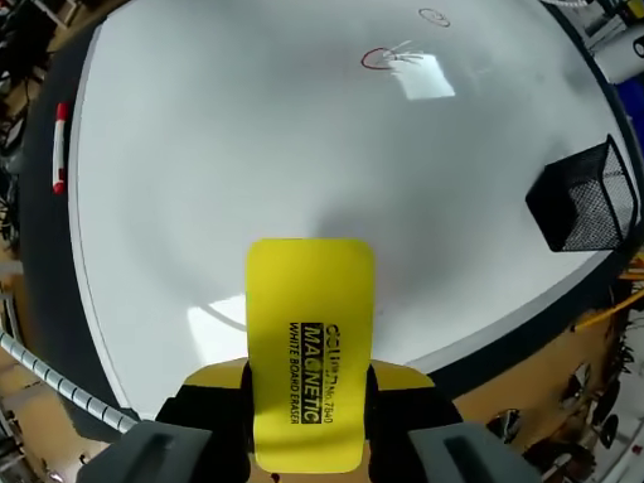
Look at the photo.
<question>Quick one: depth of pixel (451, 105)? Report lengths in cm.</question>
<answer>roughly 20.3 cm</answer>
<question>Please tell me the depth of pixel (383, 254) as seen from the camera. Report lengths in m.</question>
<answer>roughly 0.193 m</answer>
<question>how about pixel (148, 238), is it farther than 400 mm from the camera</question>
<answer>no</answer>
